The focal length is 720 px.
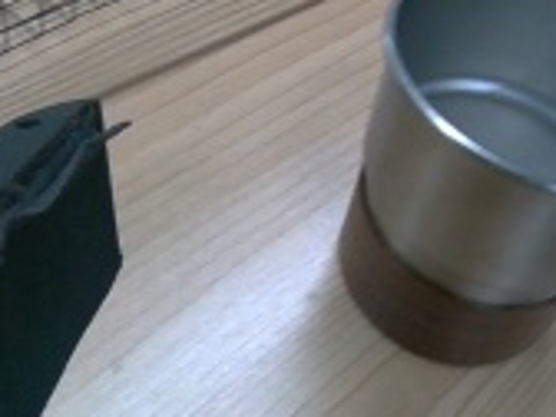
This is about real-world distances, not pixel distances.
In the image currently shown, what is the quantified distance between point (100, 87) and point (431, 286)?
0.14 metres

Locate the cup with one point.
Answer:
[514,143]

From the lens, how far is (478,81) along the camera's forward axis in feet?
0.67

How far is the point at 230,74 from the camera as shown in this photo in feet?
0.85

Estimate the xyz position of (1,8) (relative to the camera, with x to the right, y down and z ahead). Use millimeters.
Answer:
(-99, -73, 265)

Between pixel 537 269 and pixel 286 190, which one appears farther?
pixel 286 190

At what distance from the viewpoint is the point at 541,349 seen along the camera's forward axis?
0.20 meters

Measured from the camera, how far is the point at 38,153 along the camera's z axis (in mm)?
86

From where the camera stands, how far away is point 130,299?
0.20m

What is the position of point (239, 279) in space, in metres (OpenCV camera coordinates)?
(-0.010, 0.020, 0.211)

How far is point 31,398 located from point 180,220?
5.40 inches

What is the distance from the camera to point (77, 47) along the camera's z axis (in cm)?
25.9

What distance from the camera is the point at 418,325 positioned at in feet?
0.62

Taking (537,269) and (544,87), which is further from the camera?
(544,87)

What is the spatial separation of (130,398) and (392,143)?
93mm

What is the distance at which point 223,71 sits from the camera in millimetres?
261

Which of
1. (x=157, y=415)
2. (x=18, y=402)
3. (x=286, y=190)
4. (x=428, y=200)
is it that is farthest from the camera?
(x=286, y=190)

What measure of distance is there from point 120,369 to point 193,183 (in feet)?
0.21
